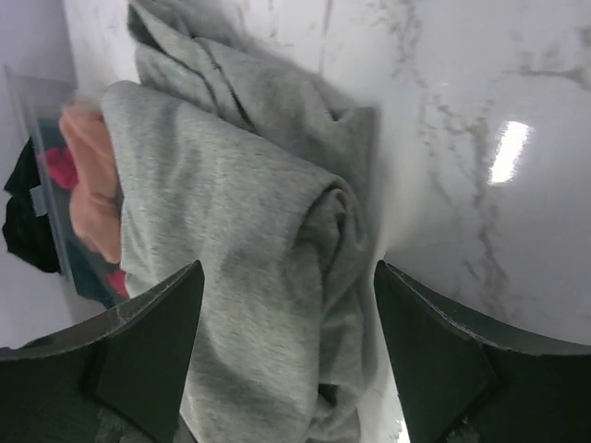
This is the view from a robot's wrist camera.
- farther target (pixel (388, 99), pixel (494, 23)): pixel (388, 99)
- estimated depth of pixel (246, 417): 0.16 m
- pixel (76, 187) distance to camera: 0.45 m
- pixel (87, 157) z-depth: 0.43 m
